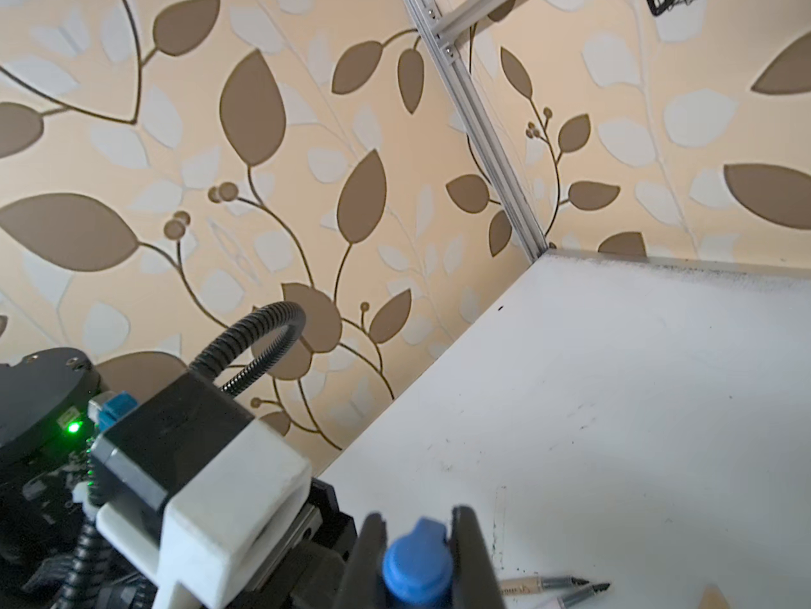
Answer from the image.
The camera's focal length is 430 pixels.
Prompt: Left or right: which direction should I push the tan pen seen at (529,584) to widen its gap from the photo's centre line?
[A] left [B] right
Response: B

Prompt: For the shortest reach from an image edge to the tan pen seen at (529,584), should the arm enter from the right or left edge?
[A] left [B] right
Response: B

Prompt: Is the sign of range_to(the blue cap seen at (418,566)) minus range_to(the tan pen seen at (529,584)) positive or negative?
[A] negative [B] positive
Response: A

